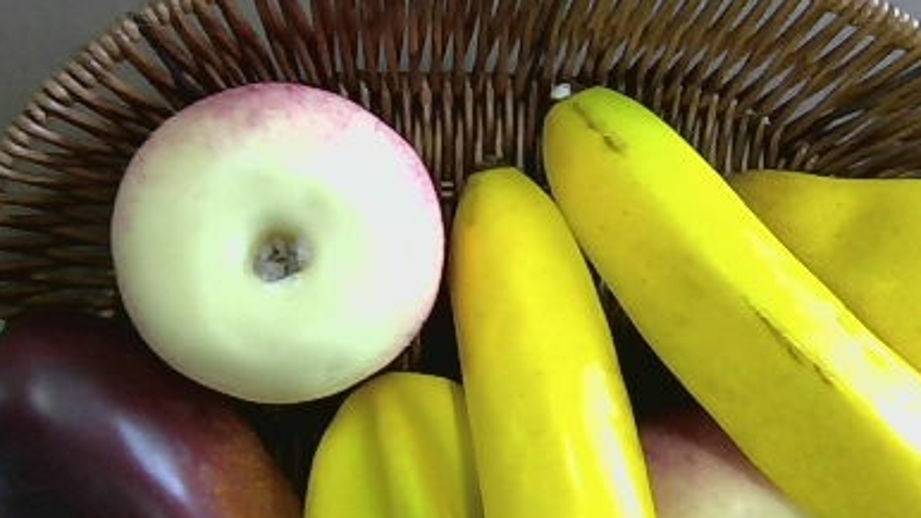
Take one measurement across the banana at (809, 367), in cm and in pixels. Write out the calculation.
Real size ≈ 4.2 cm
Endpoints: (744, 452), (851, 314)
Size in the image = √((851 − 744)² + (452 − 314)²) = 175 px
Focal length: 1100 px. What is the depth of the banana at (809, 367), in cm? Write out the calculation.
Distance from the camera = focal length × real size ÷ size in the image = 1100 × 4.2 ÷ 175 = 26.4 cm
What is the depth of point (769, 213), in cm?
29.5
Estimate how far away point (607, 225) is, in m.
0.28
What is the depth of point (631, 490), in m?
0.26
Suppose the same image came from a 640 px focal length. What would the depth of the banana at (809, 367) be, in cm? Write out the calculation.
Distance from the camera = focal length × real size ÷ size in the image = 640 × 4.2 ÷ 175 = 15.4 cm
